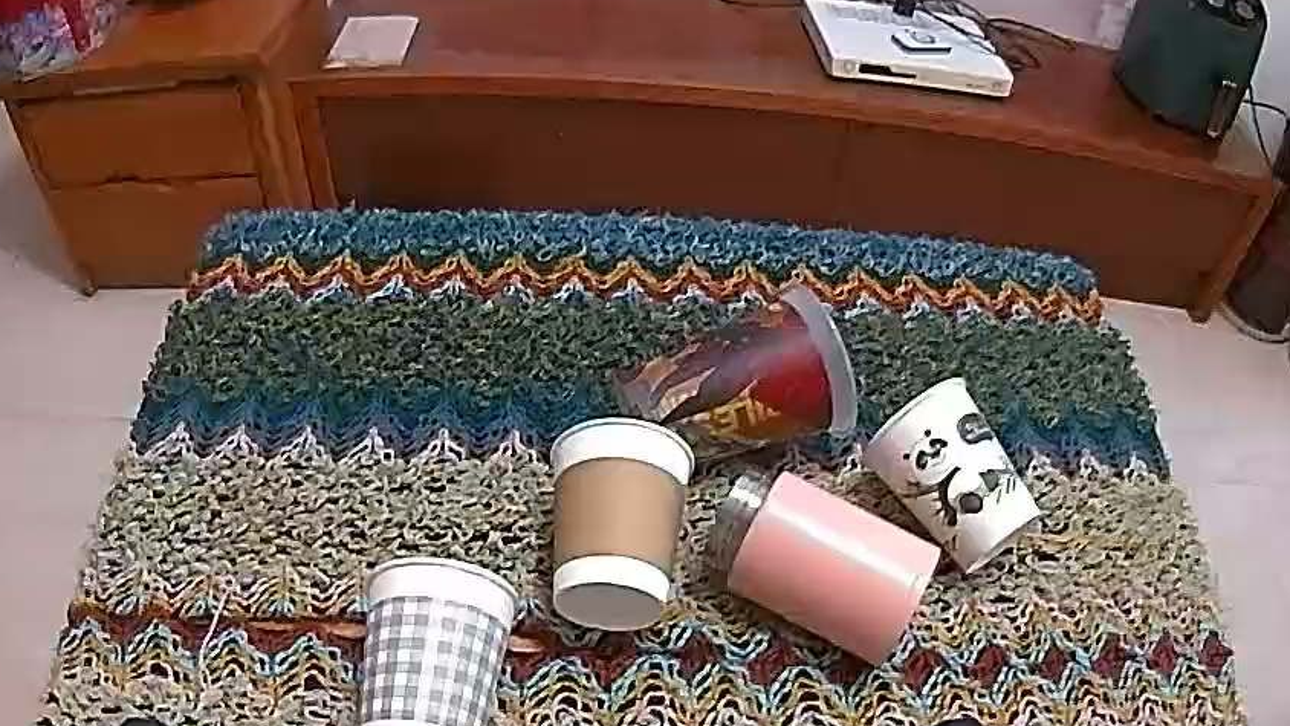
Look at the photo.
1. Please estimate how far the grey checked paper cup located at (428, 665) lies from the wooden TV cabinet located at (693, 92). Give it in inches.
Around 46 in.
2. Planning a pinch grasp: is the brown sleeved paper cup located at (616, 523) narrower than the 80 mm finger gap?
Yes.
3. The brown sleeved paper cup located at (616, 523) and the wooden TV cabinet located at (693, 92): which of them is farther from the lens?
The wooden TV cabinet.
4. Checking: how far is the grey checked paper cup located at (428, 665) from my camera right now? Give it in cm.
Around 39 cm.
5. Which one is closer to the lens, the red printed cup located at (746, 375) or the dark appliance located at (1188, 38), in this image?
The red printed cup.
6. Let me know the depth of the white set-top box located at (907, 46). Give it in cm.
Around 132 cm.
